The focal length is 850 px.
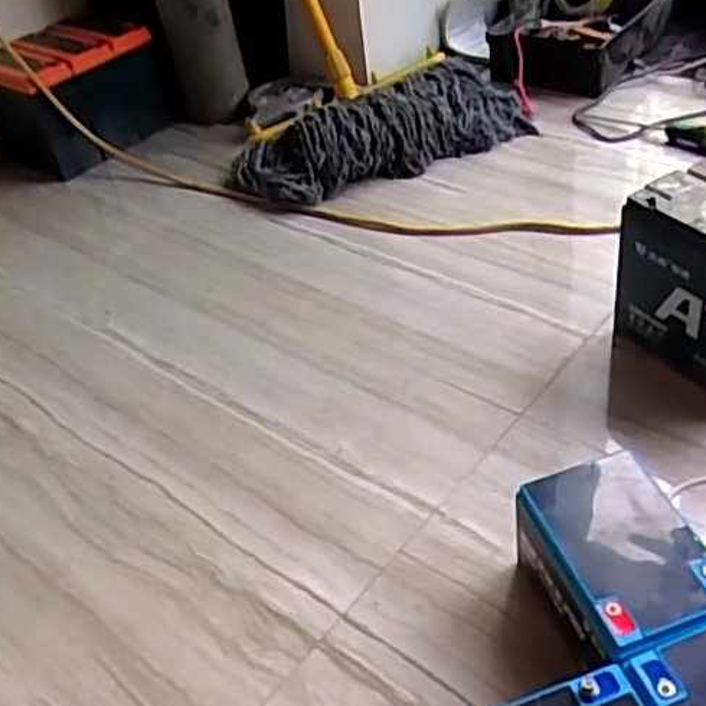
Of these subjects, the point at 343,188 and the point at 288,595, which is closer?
the point at 288,595

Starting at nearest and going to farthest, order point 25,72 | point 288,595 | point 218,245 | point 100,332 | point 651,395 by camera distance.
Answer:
point 288,595 < point 651,395 < point 100,332 < point 218,245 < point 25,72

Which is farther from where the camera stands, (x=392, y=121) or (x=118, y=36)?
(x=118, y=36)

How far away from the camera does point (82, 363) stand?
0.99 meters

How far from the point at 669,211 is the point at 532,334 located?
216 millimetres

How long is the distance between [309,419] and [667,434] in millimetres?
346

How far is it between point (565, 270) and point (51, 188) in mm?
825

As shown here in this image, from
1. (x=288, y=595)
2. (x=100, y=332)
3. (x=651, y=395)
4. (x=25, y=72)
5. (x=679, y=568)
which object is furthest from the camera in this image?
(x=25, y=72)

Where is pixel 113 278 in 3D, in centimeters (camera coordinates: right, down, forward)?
(-31.0, -9.7, 111.3)

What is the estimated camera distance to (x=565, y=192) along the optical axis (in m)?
1.09

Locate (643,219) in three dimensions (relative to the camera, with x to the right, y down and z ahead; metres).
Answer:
(0.267, -0.123, 0.766)

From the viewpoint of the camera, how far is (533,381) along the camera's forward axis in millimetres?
854

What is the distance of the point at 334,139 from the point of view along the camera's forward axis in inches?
46.09

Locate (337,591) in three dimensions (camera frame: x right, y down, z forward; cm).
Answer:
(-1.2, 19.7, 71.4)

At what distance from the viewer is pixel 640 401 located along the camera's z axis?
0.80 m

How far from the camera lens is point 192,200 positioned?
4.086 ft

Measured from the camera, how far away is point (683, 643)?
0.53 meters

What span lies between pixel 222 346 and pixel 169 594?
0.32 metres

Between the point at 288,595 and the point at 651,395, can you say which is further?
the point at 651,395

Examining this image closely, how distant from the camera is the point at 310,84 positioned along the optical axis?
141.9 centimetres

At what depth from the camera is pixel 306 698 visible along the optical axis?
2.119 ft

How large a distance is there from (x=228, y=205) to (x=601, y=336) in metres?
0.58

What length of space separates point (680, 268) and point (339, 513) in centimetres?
38.2
